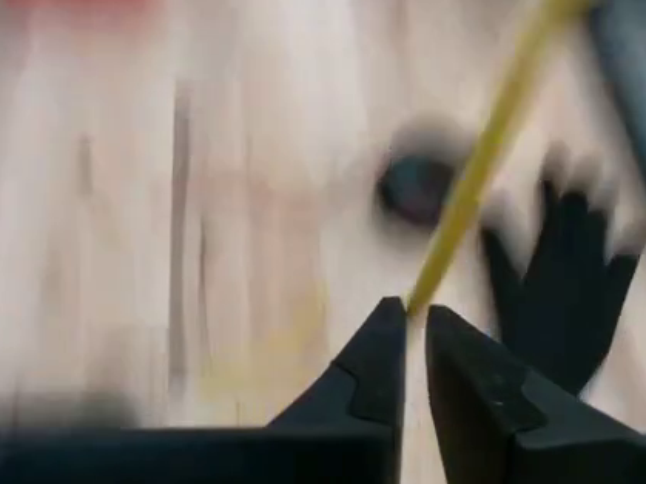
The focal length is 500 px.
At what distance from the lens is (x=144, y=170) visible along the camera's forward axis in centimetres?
32.6

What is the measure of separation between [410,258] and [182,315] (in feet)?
0.482

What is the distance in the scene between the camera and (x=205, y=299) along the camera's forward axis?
11.73 inches

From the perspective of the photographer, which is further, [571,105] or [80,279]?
[571,105]

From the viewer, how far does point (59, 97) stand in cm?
33.6

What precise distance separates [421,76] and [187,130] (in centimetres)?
19.2

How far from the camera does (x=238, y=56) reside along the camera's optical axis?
37.7cm

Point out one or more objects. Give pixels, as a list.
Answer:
- thin cord (491, 128)

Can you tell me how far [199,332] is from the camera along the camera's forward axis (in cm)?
29.0

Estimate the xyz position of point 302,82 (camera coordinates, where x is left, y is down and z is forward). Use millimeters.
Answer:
(14, -120, 378)

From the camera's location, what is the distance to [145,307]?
0.290 m

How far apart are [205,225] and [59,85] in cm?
13.7

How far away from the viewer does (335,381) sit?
7.0 cm

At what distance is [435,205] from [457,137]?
9.6 cm

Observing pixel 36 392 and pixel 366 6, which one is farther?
pixel 366 6

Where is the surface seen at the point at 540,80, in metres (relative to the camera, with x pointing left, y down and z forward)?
(-0.195, -0.145, 0.431)

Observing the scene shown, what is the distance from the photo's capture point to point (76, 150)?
324 millimetres

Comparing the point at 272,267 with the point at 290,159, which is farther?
the point at 290,159
